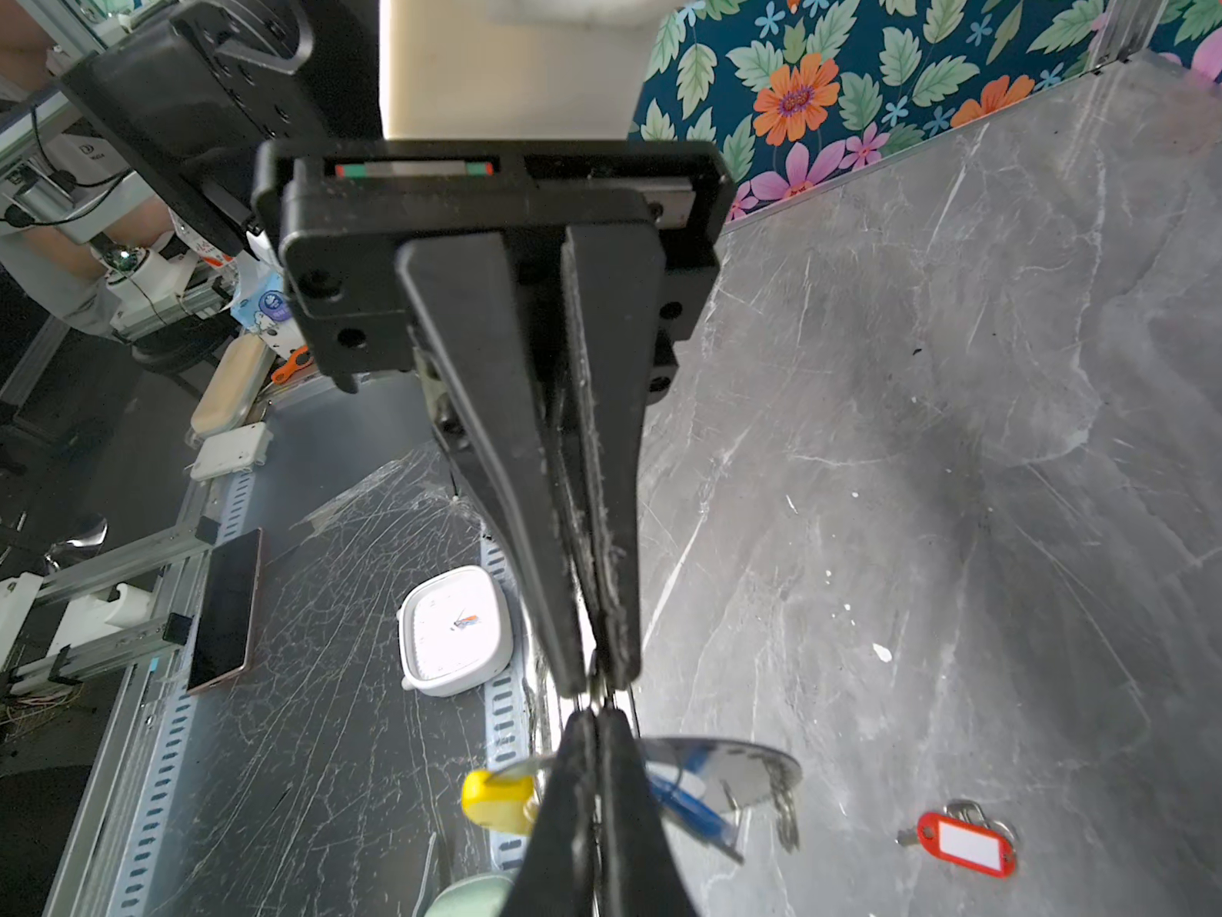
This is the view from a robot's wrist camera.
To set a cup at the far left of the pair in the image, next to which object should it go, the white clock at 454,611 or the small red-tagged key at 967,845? the white clock
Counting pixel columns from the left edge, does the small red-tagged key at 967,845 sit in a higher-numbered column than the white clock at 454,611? yes
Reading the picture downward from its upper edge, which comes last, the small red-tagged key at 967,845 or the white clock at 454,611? the small red-tagged key
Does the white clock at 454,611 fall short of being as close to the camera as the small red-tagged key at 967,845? yes
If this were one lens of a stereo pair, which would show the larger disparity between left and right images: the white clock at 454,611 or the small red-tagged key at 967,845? the small red-tagged key
